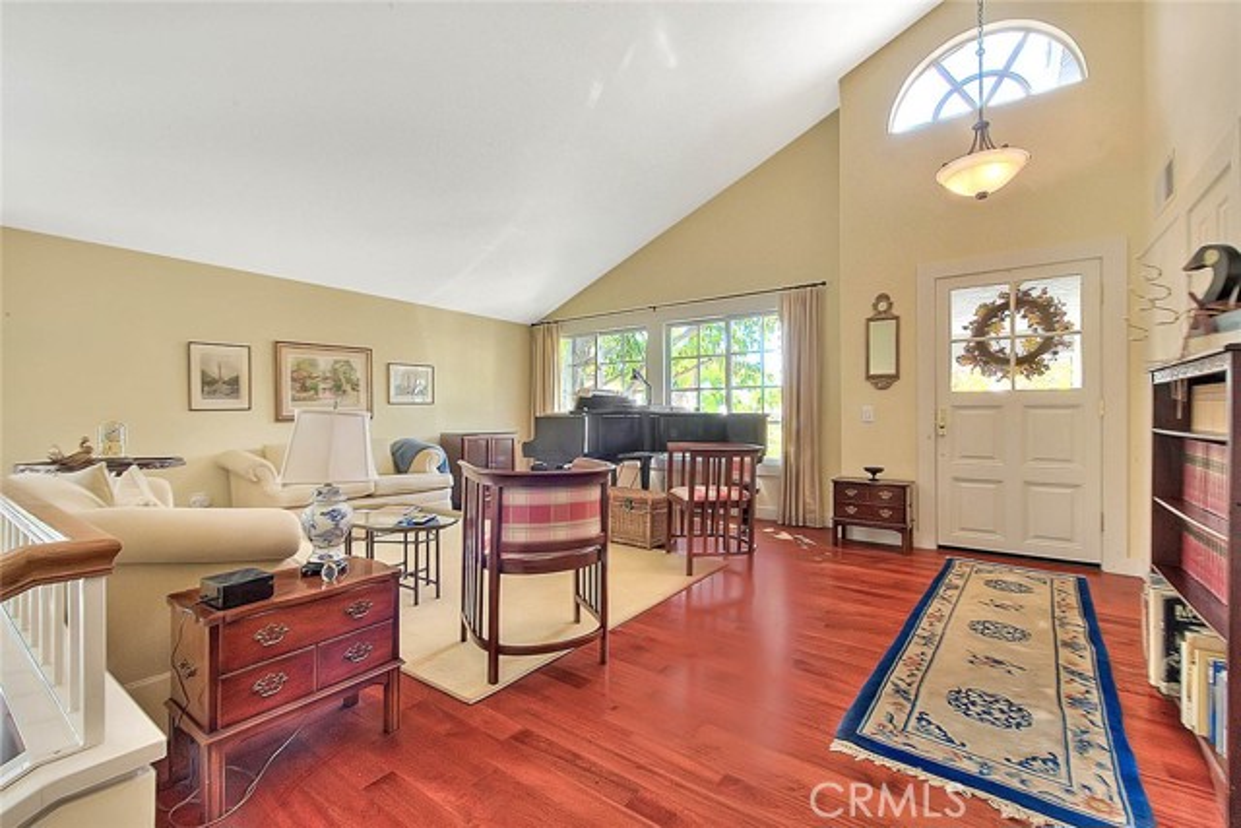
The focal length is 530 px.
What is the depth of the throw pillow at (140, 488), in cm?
279.5
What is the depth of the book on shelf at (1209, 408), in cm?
191.6
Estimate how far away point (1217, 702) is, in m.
1.640
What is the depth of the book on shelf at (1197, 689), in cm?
173.0
